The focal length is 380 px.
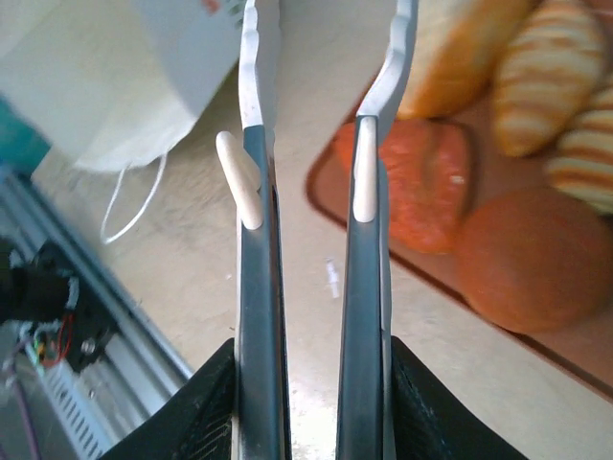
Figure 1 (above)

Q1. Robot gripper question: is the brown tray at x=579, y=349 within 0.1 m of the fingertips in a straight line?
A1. no

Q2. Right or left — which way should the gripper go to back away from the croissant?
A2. left

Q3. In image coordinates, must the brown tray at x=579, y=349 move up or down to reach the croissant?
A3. up

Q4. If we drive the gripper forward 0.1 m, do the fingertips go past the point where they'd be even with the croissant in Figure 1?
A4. no

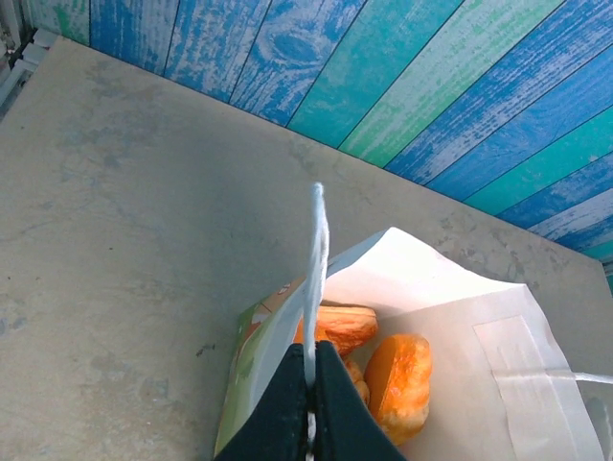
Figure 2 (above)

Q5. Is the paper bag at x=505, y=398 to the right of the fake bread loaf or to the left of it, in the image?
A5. right

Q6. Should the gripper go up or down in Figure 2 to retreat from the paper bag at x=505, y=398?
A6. up

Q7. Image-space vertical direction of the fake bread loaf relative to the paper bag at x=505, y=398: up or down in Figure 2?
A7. up

